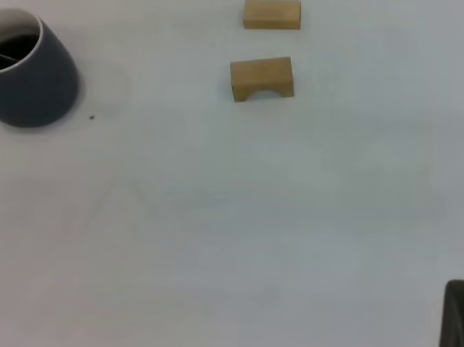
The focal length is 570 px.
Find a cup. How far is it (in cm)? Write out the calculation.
Position in the image: (37, 76)
Endpoints: (40, 18), (40, 126)
Apparent size = 126 - 18 = 108 px
Real size ≈ 10.8 cm
Distance = focal length × real size / apparent size = 570 × 10.8 / 108 = 57.0 cm
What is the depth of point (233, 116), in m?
0.567
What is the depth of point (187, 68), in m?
0.595
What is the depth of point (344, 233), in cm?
50.9
